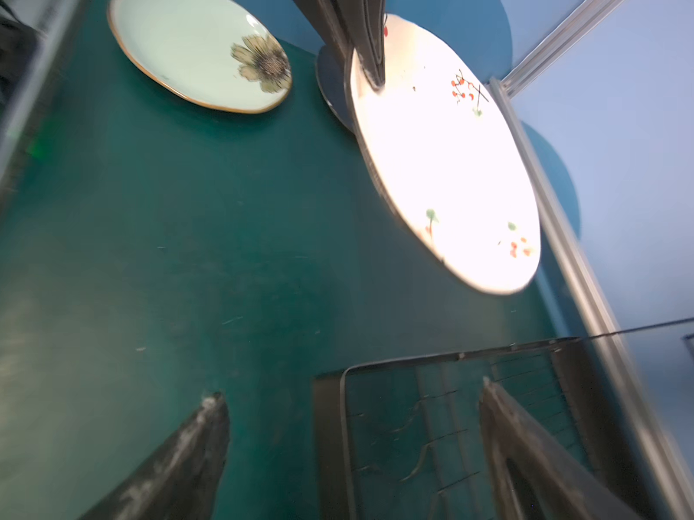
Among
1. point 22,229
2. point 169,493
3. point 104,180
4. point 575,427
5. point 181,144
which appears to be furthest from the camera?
point 575,427

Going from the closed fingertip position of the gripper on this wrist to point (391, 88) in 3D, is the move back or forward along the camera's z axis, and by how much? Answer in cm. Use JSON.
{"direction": "forward", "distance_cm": 8.6}

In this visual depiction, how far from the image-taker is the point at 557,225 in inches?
20.16

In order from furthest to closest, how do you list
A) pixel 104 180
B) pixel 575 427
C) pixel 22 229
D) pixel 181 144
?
1. pixel 575 427
2. pixel 181 144
3. pixel 104 180
4. pixel 22 229

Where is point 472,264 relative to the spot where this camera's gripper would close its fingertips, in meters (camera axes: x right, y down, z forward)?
(0.079, -0.042, 0.083)

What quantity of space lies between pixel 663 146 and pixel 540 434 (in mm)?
603

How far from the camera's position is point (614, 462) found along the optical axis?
39.9 cm

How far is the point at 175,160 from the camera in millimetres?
288

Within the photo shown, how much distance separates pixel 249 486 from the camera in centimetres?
23.0

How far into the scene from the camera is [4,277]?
0.657ft

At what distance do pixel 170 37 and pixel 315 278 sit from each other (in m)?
0.312

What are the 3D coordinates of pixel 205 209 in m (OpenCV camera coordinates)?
(-0.140, -0.047, 0.286)

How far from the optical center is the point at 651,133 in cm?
44.6

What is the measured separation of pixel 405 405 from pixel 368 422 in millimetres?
50

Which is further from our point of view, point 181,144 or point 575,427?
point 575,427

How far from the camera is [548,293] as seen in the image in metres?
0.551

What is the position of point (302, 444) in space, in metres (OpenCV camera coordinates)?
(-0.038, 0.145, 0.258)

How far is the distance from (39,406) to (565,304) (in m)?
0.670

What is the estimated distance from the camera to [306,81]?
0.431 metres

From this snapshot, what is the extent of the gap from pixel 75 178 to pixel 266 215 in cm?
16.0

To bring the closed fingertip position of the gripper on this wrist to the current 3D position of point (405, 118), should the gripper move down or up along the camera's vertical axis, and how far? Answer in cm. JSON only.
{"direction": "up", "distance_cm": 13.5}

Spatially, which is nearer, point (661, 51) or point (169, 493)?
point (169, 493)

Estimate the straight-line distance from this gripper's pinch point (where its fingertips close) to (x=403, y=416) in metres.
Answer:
0.247

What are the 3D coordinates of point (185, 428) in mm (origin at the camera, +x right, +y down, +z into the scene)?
(-44, 43, 82)

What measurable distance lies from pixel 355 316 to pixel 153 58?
0.341 m

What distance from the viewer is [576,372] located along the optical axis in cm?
42.1

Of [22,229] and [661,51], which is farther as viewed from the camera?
[661,51]
